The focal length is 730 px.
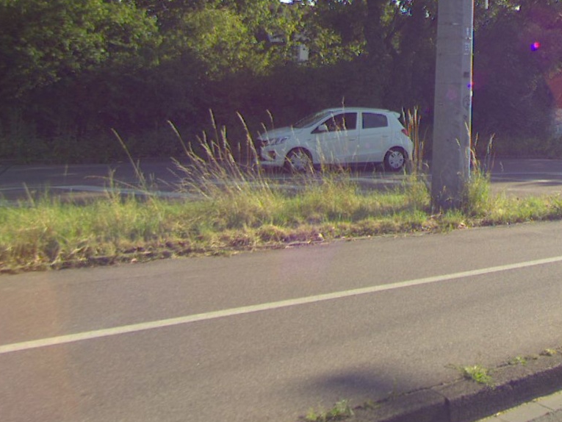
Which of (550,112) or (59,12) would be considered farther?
(550,112)

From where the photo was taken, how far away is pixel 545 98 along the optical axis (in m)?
29.9

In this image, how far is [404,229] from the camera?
7.98m

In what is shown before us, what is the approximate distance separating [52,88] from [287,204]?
12.8m

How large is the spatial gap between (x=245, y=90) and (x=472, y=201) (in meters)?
13.6

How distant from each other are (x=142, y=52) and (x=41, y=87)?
3.10 meters

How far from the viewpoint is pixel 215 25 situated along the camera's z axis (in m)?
23.7

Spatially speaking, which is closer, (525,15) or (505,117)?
(505,117)

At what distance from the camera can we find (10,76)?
61.0 ft

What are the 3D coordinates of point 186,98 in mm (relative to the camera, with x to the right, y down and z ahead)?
(-2580, -3033, 20846)

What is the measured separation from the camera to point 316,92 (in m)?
21.9

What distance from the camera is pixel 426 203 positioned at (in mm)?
9027

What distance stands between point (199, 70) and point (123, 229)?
1583 centimetres

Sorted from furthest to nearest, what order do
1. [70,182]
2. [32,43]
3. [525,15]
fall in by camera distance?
[525,15] > [32,43] > [70,182]

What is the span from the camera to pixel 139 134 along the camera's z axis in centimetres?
2038

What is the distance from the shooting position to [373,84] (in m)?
22.1

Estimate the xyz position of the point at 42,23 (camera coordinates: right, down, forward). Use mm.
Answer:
(-5915, -4571, 19097)

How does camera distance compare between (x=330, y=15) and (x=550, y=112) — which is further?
(x=550, y=112)

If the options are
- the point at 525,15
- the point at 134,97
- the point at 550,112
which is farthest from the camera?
the point at 550,112

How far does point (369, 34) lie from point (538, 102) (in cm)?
951

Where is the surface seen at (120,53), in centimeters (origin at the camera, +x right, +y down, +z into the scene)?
(-429, -412, 2026)

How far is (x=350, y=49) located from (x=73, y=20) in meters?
11.1

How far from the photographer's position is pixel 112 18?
21.2 m
